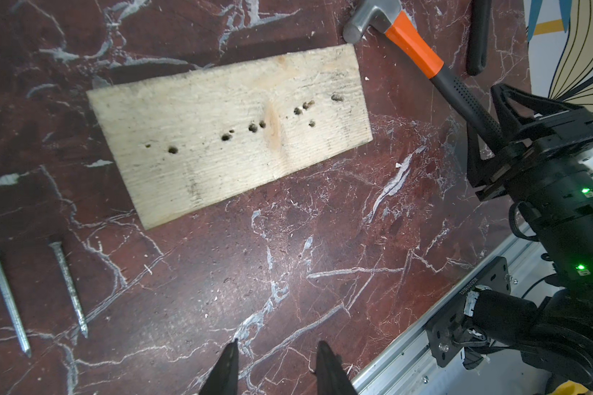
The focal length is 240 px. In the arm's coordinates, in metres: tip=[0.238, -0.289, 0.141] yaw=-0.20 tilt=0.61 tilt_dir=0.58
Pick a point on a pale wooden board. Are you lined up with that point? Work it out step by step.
Pale wooden board: at (179, 111)
Where the gripper would land if it went straight down: (210, 269)
Offset right in the picture ≈ -0.026 m
Offset up in the picture ≈ 0.109 m
Picture right, in the arm's axes = (cos(yaw), sin(yaw)) = (cos(-0.20), sin(-0.20)) = (0.980, -0.199)
Picture up, in the arm's axes = (-sin(yaw), cos(yaw)) = (0.199, 0.980)
Move = offset right × picture right + offset up × picture up = -0.026 × (0.980, -0.199) + 0.109 × (0.199, 0.980) = (-0.004, 0.112) m
Goal = tip + move = (0.238, -0.289) + (-0.004, 0.112) = (0.234, -0.177) m
Length of the move = √((-0.004)² + 0.112²) = 0.112 m
Lined up (within 0.02 m)? 0.112 ≥ 0.02, so no
